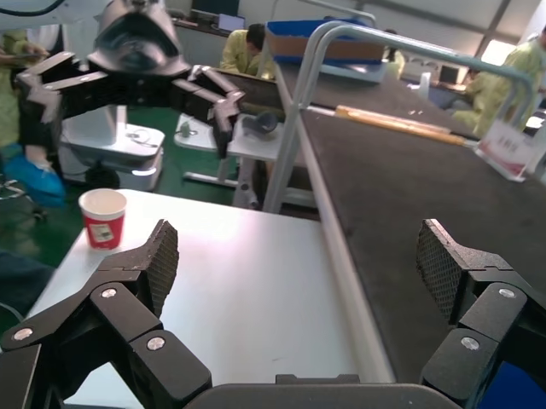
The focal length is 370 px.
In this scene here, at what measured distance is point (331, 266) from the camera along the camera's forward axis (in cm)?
81.6

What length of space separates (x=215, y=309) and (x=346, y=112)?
2.325 ft

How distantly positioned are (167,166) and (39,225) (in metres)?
0.89

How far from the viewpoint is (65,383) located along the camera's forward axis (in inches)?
3.66

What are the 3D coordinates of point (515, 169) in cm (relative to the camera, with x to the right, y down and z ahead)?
(62.6, -8.9, 95.7)

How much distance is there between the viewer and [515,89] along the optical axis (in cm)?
110.6

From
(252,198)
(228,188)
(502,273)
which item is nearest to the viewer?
(502,273)

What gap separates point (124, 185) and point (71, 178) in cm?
30.6

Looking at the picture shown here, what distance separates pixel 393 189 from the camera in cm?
73.5

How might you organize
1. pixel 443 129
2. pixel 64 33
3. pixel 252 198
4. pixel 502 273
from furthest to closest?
pixel 64 33 → pixel 252 198 → pixel 443 129 → pixel 502 273

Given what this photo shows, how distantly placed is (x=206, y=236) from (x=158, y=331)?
2.462 feet

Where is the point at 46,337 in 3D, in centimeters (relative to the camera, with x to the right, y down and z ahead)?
(-5.3, 3.1, 8.6)

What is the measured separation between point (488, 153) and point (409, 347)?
858 mm

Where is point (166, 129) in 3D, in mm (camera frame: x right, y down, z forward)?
(-877, -623, 3067)

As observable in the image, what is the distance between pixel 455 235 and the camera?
62.9cm

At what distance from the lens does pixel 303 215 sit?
4.186 ft

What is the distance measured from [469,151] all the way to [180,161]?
2.01 meters

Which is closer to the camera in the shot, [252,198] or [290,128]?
[290,128]

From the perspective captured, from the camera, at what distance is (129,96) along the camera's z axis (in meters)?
0.30

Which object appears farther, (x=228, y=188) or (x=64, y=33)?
(x=228, y=188)

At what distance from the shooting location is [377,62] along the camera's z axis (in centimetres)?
163.2

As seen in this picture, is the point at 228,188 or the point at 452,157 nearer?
the point at 452,157

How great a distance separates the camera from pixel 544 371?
0.09m
